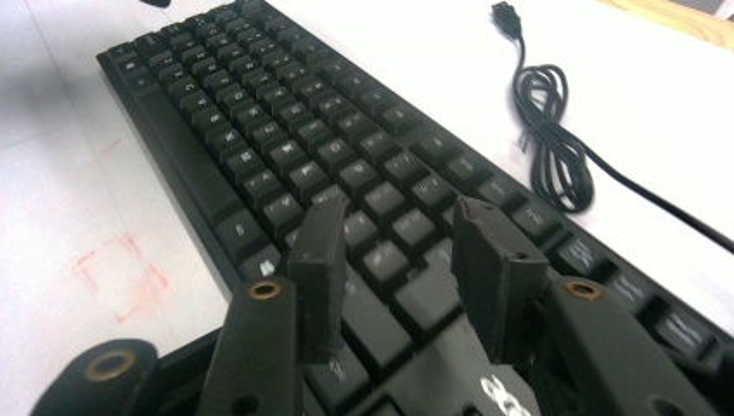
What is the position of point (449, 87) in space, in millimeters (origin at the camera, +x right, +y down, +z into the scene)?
(55, -79, 249)

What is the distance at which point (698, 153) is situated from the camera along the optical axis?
0.210 m

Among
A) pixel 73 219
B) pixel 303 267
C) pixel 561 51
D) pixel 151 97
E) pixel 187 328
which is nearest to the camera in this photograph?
pixel 303 267

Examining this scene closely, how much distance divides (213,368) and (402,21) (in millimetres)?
310

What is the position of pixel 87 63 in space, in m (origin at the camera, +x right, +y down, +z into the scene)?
(-0.208, -0.107, 0.278)

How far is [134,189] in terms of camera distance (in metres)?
0.201

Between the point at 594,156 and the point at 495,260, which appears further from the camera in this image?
the point at 594,156

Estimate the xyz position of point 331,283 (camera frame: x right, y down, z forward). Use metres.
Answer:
(-0.007, 0.015, 0.075)

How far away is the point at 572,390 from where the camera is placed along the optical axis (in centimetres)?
6.2

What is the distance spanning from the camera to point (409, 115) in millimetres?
197

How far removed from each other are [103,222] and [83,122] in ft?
0.300

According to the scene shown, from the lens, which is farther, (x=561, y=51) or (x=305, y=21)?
(x=305, y=21)

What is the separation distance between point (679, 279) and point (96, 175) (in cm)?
29.4

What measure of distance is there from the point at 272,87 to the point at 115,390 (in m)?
0.194

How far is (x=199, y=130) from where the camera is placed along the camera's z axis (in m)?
0.201

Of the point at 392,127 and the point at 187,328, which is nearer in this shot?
the point at 187,328

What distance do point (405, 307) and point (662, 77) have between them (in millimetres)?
254

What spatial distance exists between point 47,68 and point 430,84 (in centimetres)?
27.9

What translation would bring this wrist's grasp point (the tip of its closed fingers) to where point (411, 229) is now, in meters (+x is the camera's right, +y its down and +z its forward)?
(0.009, 0.003, 0.042)

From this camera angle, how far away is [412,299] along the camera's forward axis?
136 mm

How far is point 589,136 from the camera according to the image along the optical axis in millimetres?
220

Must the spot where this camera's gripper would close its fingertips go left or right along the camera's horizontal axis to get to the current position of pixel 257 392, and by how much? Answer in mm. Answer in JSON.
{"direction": "left", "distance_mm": 23}

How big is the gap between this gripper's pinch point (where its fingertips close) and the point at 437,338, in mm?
47

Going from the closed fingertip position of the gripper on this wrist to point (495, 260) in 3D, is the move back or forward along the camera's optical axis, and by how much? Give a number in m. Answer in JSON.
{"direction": "back", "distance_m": 0.036}

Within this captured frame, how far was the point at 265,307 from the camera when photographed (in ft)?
0.214

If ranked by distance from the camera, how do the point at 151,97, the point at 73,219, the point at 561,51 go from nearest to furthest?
the point at 73,219
the point at 151,97
the point at 561,51

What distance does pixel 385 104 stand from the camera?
20.4 centimetres
